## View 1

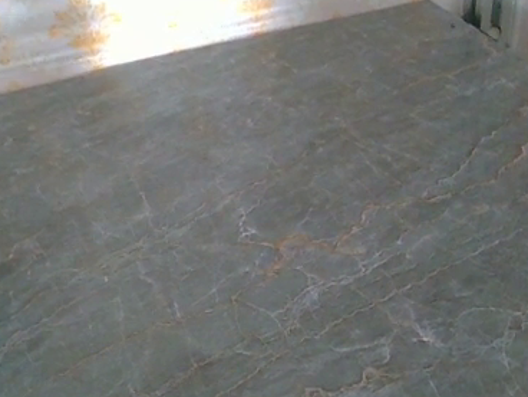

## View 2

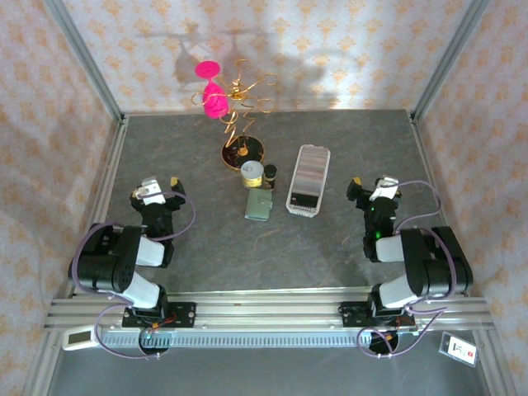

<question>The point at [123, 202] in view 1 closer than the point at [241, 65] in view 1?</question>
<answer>Yes.</answer>
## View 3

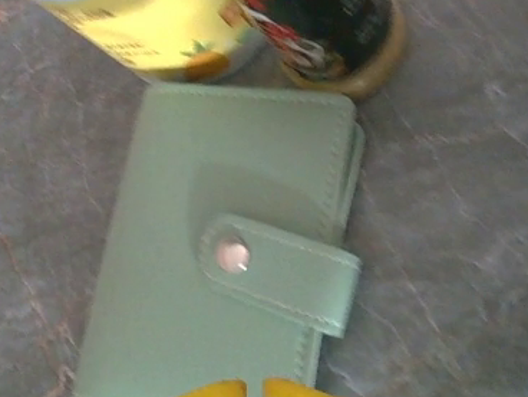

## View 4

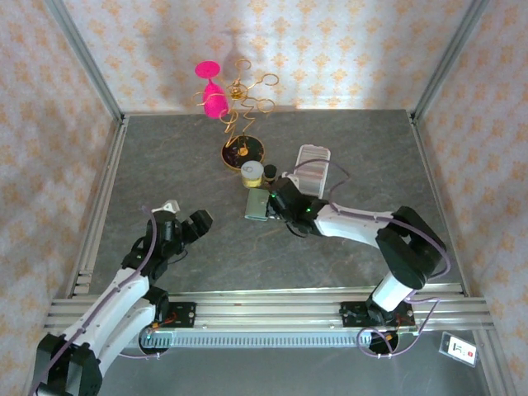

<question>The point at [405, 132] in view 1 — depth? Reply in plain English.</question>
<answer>Along the camera's viewing axis, the point at [405, 132] in view 1 is 33.9 cm out.</answer>
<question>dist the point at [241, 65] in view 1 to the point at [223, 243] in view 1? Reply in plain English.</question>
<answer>The estimated distance from the point at [223, 243] in view 1 to the point at [241, 65] in view 1 is 20.6 cm.</answer>
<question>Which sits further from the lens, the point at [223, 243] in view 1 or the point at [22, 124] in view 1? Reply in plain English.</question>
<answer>From the camera's viewpoint, the farther of the point at [22, 124] in view 1 and the point at [223, 243] in view 1 is the point at [22, 124] in view 1.</answer>
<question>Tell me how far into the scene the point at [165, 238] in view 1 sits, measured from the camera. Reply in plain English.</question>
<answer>The camera's distance to the point at [165, 238] in view 1 comes out to 28.9 cm.</answer>
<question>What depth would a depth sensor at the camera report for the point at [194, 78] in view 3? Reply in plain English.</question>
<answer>The camera sees the point at [194, 78] in view 3 at a depth of 19.1 cm.</answer>
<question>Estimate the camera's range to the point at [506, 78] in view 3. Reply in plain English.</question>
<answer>The depth of the point at [506, 78] in view 3 is 15.9 cm.</answer>
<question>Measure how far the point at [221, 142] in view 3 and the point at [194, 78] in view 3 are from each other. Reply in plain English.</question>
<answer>Measured in 3D, the distance from the point at [221, 142] in view 3 to the point at [194, 78] in view 3 is 3.3 cm.</answer>
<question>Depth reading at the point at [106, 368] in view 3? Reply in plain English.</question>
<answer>The z-distance from the camera to the point at [106, 368] in view 3 is 17.0 cm.</answer>
